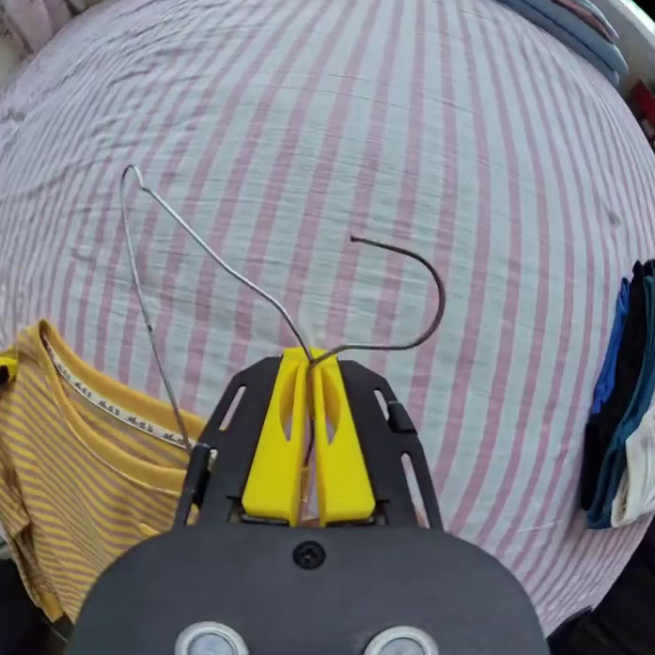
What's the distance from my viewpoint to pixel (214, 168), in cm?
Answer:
18.6cm
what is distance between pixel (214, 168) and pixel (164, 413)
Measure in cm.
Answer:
20.2cm
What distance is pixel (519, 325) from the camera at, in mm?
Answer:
181mm
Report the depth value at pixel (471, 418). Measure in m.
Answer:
0.176m
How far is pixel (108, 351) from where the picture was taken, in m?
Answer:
0.178m
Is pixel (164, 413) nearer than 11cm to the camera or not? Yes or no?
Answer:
no
